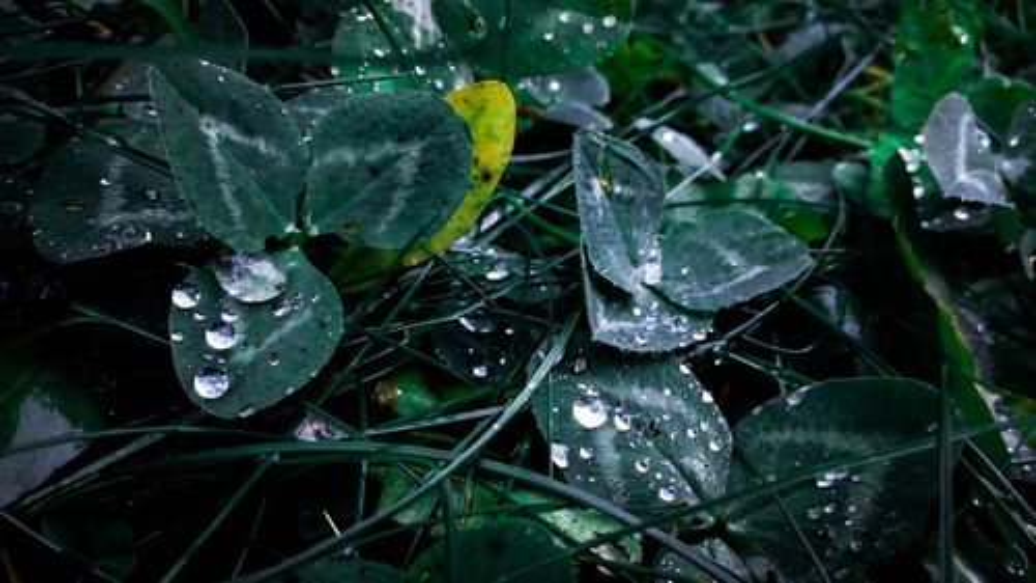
Q: Is the spot at x=1020, y=185 further back in the scene than the yellow leaf at x=487, y=158?
A: Yes
Q: Depth to the spot at x=257, y=353, please. Use inches.
A: 3.7
Q: How far is the small water bead at x=249, y=276 from me, looking through this camera (inches)?
A: 3.8
Q: Would you say the broad green leaf at x=635, y=430 sits under 9.7 inches away from the camera?
A: Yes
Q: Say the depth of the wet leaf at x=836, y=494. Use inches.
A: 3.9
Q: How far is the spot at x=436, y=65 from me, looking through this camera (inches)?
A: 4.6
